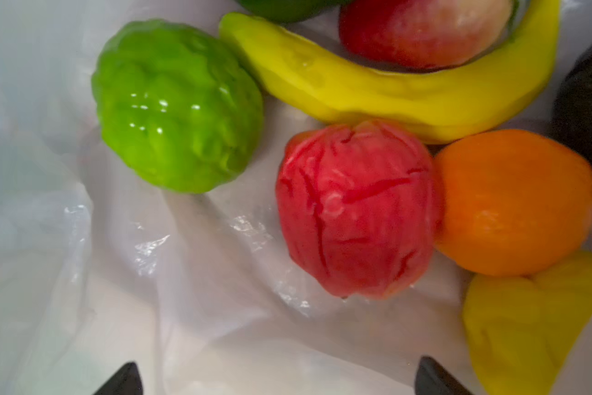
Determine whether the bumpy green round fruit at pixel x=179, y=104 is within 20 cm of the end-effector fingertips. Yep
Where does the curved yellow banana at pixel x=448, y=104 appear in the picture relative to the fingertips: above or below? Above
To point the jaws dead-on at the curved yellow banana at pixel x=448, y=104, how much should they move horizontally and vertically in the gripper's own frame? 7.9 cm to the right / 6.0 cm up
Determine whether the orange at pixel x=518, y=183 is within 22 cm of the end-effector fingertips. Yep
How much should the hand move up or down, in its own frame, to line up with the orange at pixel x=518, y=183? 3.9 cm up
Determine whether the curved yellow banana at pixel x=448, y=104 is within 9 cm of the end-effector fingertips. Nope
